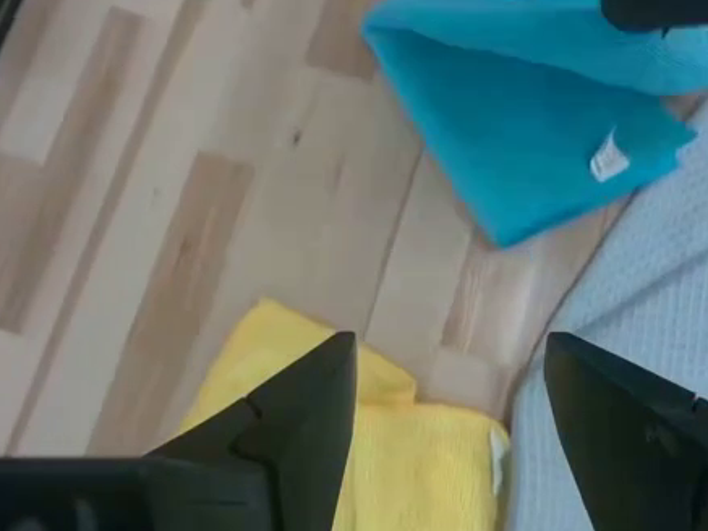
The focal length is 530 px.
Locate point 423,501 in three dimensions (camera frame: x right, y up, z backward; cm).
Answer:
(3.9, -13.0, -28.8)

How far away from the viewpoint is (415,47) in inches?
12.91

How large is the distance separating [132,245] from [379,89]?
179mm

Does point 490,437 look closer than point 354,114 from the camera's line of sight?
Yes

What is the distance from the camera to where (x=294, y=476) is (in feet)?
0.214

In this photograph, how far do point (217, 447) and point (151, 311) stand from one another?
0.280 meters

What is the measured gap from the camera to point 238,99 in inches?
13.26

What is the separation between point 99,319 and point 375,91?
216 millimetres

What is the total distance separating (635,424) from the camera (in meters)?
0.069

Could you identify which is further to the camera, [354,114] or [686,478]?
[354,114]

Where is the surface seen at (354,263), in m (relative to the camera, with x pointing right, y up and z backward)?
(0.001, 0.002, -0.319)

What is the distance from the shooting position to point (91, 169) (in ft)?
1.104

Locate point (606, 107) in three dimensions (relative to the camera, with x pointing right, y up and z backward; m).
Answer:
(0.158, 0.099, -0.314)

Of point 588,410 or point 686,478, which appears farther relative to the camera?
point 588,410

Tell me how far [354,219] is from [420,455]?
14.3 cm

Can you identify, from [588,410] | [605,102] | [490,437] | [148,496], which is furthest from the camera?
[605,102]

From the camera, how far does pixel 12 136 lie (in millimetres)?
342

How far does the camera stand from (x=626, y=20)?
0.428 feet

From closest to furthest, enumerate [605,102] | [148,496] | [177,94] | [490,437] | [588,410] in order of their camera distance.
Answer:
[148,496] < [588,410] < [490,437] < [605,102] < [177,94]

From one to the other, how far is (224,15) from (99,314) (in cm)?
20.3

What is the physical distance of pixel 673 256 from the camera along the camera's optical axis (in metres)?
0.304

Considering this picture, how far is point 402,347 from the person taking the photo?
0.311 meters

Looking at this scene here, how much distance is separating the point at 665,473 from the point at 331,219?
271mm
